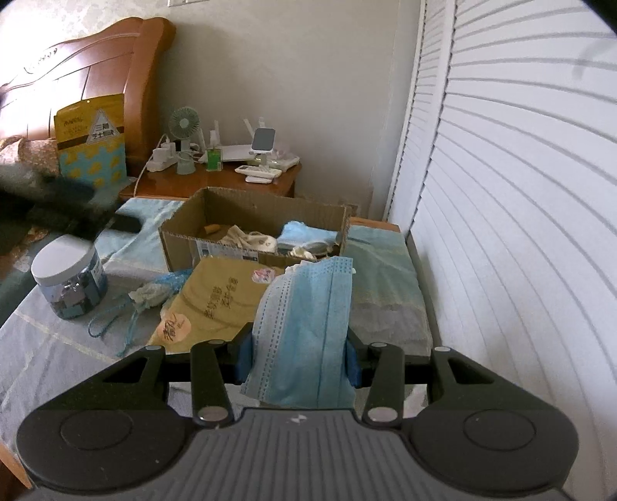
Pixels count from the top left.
From this vantage point, how far off is the cardboard box at pixel 181,246?
0.321 metres
From this vantage point, how far off is the blue face mask at pixel 308,328?
0.117 metres
From this vantage point, how far off is the spot at 124,177?
0.846 metres
From this vantage point, how far off is the spot at 232,310?
0.238 metres
From this vantage point, how far off is the spot at 311,357?
0.111 metres
From this vantage point, how far off is the spot at 415,342?
0.285 metres
Please tell me the depth of the spot at 357,194 as seen from the camera.
1.038 metres
